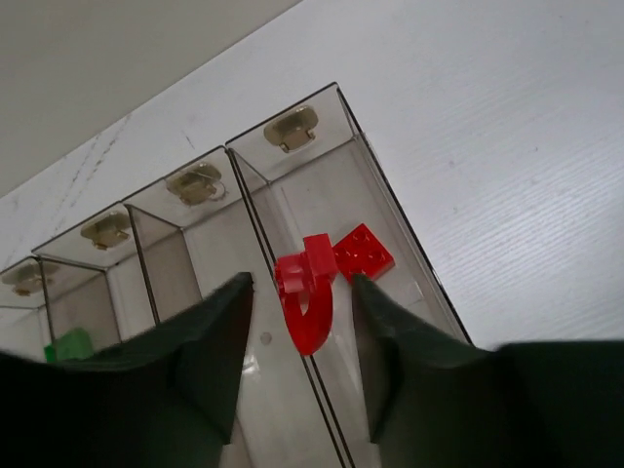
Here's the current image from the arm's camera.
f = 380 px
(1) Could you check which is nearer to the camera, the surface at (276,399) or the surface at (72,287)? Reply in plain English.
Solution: It looks like the surface at (276,399) is nearer.
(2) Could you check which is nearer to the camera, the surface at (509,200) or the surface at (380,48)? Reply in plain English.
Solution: It looks like the surface at (509,200) is nearer.
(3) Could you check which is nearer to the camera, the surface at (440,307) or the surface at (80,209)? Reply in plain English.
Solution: It looks like the surface at (440,307) is nearer.
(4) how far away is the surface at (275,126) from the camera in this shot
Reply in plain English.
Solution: Depth: 25 cm.
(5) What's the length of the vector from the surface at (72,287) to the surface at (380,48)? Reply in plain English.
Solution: 32 cm or so.
